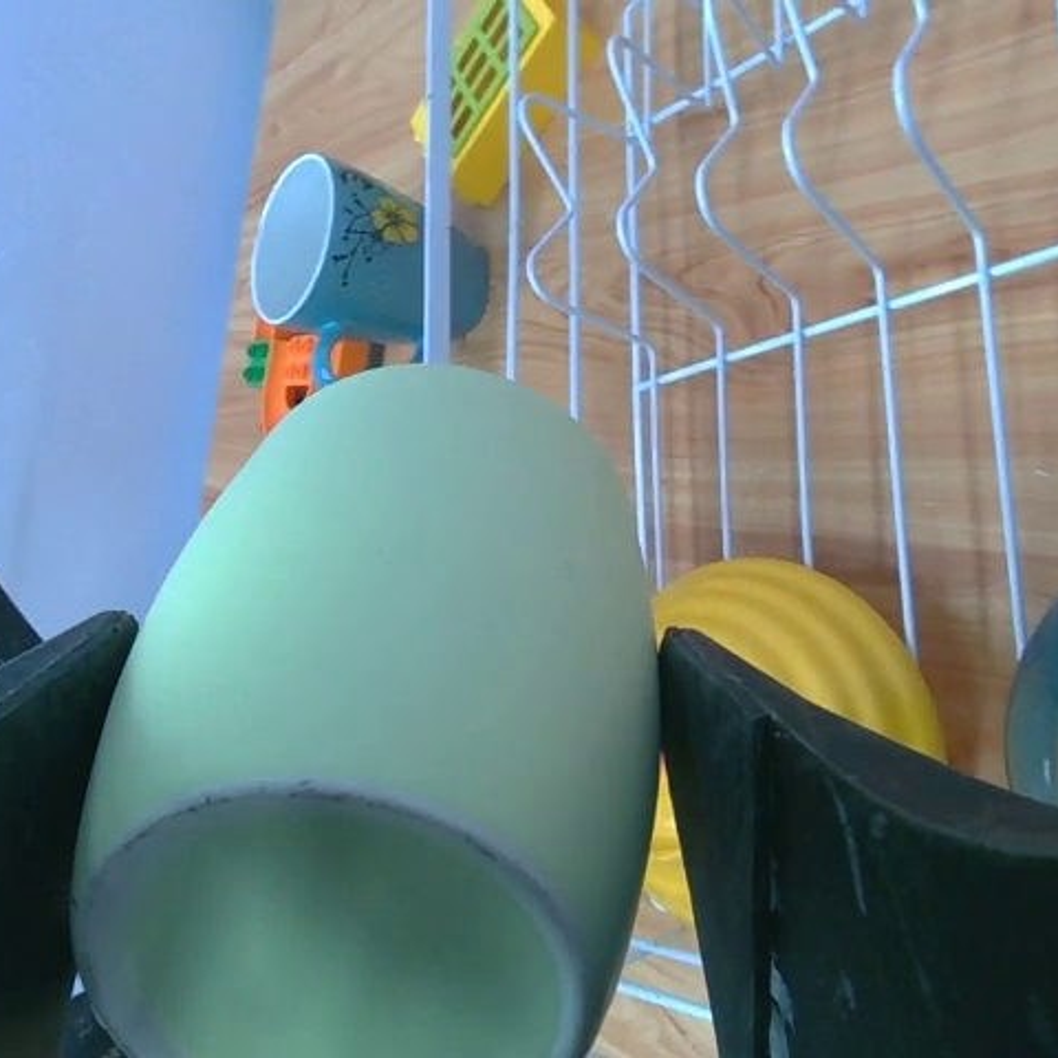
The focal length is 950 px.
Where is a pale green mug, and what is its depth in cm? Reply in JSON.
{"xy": [371, 810], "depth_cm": 9.2}
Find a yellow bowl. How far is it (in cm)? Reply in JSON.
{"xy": [772, 607], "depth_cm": 28.1}
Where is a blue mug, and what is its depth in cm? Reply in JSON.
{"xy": [338, 258], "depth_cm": 43.0}
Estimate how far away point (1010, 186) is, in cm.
29.0
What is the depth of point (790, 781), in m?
0.09
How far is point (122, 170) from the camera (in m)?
0.75
